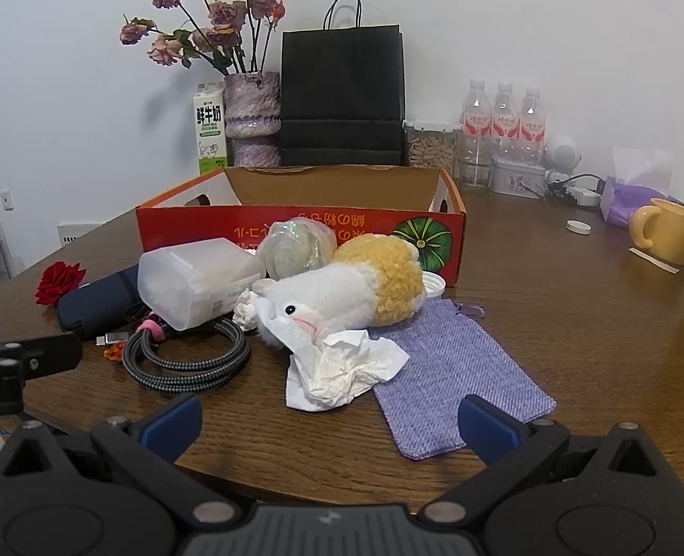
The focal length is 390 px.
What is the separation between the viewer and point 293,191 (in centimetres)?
59.1

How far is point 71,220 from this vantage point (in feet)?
3.978

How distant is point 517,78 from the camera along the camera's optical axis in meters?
0.742

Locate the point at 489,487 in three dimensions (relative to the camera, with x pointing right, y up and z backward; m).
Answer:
(0.027, -0.037, -0.060)

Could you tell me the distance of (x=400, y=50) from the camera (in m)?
0.683

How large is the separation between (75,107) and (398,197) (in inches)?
45.94

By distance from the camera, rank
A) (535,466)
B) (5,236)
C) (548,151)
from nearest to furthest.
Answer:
(535,466), (548,151), (5,236)

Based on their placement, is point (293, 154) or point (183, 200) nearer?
point (183, 200)

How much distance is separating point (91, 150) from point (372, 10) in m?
0.969

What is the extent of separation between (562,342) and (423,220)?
0.161 m

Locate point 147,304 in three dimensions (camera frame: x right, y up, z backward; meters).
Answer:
(-0.152, -0.019, -0.280)

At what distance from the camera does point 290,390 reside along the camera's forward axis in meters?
0.228

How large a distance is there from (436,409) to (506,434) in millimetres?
127

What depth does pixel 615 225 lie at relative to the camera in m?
0.581

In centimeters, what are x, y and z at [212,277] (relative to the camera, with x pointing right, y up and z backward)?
(-9.3, 0.1, -27.3)

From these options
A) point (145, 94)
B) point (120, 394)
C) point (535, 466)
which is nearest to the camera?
point (535, 466)

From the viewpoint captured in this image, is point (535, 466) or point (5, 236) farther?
point (5, 236)

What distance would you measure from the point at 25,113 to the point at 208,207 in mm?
1421

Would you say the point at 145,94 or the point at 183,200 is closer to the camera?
the point at 183,200

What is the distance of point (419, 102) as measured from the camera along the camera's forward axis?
825 millimetres

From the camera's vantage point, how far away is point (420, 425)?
205mm

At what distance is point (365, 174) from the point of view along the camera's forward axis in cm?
56.2

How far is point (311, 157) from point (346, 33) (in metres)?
0.283
